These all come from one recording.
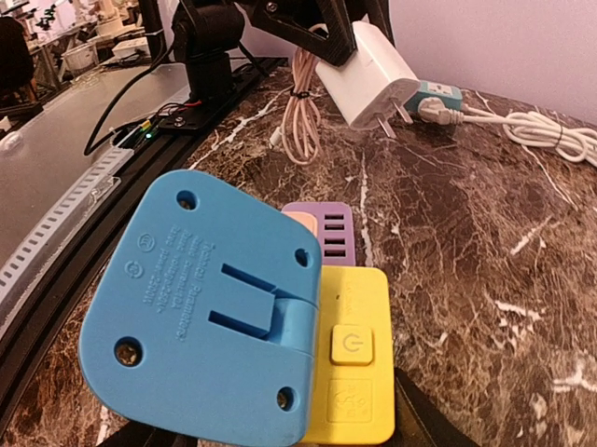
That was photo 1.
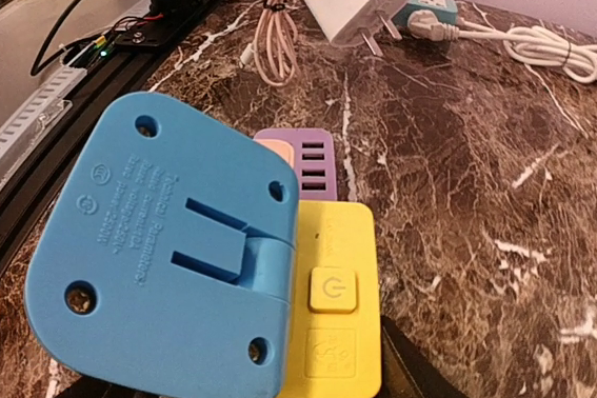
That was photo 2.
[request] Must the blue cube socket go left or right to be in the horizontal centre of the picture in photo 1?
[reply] right
